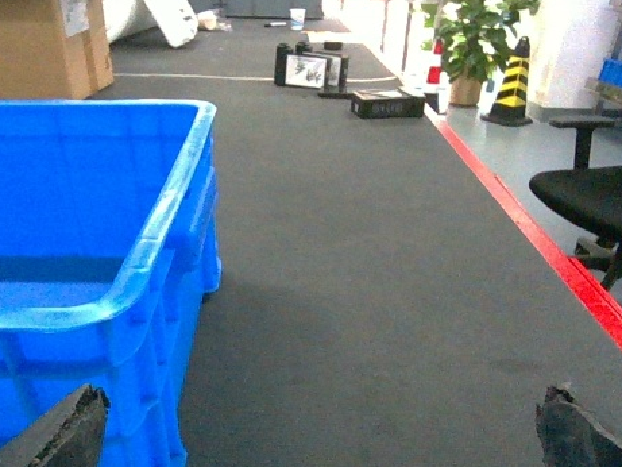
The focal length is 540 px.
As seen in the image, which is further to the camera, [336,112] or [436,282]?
[336,112]

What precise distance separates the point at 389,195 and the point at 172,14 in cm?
133.2

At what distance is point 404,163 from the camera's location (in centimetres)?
91.3

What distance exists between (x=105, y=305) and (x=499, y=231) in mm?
589

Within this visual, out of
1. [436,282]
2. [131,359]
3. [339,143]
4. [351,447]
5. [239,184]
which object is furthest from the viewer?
[339,143]

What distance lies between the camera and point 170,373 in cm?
32.7

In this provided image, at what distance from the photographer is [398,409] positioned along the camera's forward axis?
39.7 cm

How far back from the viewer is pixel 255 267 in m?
0.577

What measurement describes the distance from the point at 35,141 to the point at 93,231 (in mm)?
98

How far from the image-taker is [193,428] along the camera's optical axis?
0.367 meters

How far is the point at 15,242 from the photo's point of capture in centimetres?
52.6

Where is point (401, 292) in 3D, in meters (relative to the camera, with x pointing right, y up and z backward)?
(0.091, -0.060, -0.552)

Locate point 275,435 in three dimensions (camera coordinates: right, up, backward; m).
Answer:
(-0.024, -0.141, -0.367)

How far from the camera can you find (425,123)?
1.114m

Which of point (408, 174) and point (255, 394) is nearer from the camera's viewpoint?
point (255, 394)

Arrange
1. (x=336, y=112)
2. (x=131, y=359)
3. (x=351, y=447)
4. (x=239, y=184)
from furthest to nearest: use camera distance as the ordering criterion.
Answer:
(x=336, y=112) > (x=239, y=184) > (x=351, y=447) > (x=131, y=359)

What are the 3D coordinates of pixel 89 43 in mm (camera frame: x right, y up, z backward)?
(-485, 415, -1188)

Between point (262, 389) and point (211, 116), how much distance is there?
223 millimetres

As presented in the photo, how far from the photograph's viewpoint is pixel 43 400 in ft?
0.733

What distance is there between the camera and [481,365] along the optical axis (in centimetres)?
45.2

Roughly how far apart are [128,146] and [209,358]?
0.204m

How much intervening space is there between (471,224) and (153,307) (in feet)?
1.766
